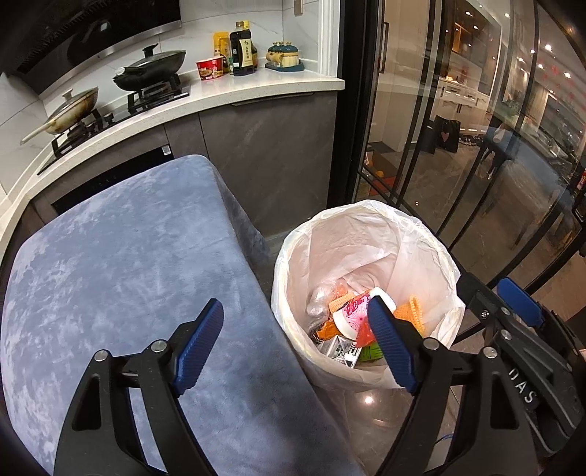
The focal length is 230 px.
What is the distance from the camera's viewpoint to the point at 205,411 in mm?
156

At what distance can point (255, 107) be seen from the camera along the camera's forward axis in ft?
2.12

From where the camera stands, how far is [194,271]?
10.11 inches

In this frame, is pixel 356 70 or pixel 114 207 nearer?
pixel 114 207

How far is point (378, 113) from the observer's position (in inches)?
25.79

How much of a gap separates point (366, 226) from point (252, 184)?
0.64 meters

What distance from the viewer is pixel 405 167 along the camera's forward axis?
636mm

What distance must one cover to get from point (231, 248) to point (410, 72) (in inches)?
26.12

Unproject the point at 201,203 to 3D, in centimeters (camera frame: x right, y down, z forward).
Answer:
(-14.6, -5.6, 33.5)

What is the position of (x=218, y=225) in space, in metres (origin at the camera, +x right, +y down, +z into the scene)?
(-0.106, -0.018, 0.306)

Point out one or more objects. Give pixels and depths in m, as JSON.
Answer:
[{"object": "blue velvet-covered table", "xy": [128, 256], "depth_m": 0.266}]

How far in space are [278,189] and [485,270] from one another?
837 mm

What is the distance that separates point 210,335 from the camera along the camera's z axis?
3.65 inches

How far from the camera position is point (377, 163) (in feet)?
2.52

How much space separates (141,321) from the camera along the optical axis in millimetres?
209

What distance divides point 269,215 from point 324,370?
90.2 centimetres

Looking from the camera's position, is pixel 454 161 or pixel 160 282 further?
pixel 454 161

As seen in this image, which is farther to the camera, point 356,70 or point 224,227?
point 356,70
